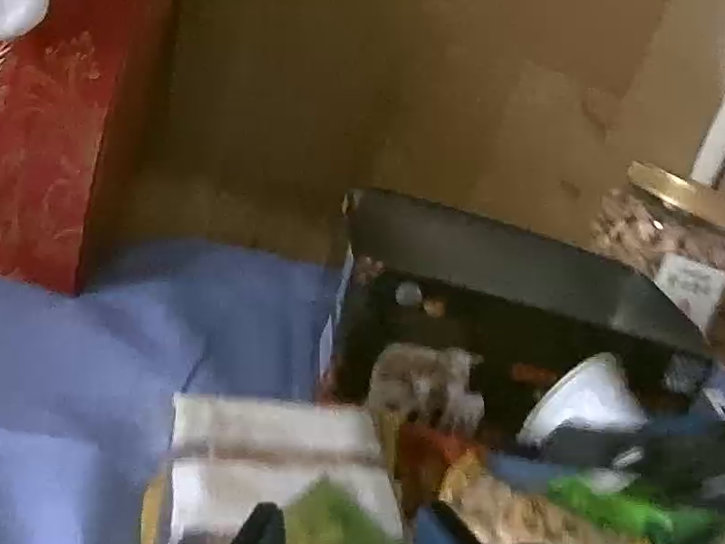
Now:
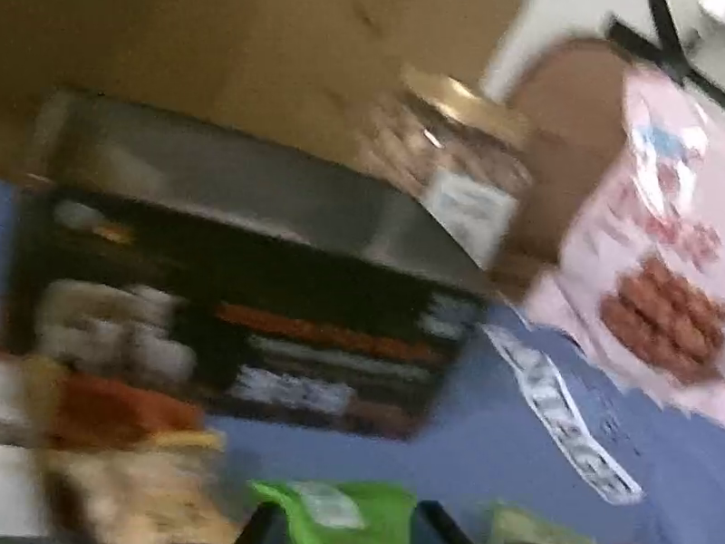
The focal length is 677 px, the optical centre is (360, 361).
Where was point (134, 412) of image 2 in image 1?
[442, 450]
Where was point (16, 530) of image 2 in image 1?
[381, 525]
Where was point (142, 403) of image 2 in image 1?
[446, 443]
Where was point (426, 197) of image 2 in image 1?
[656, 275]
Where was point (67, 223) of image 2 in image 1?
[398, 300]
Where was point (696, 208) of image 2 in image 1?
out of view
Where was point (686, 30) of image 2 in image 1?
out of view
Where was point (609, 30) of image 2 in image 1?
out of view
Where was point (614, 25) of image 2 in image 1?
out of view
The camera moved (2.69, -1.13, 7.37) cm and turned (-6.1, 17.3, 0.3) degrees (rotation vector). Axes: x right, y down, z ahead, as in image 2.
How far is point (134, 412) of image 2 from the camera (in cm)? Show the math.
Match in image 1: (442, 450)
Lens distortion: too large to triangulate
Depth ≈ 24.7 cm
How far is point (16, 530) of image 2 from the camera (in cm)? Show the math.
Match in image 1: (381, 525)
Lens distortion: too large to triangulate
Depth ≈ 15.6 cm
